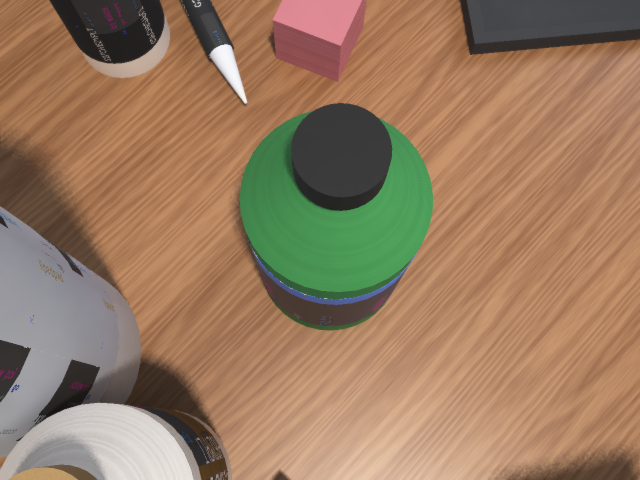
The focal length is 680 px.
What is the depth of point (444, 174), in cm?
35.3
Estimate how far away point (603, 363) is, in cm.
32.9
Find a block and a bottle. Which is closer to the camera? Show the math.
Block: at (318, 33), depth ≈ 33.3 cm
Bottle: at (334, 214), depth ≈ 21.6 cm
Comparison: 21.6 < 33.3
Closer to the camera: bottle
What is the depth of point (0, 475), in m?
0.214
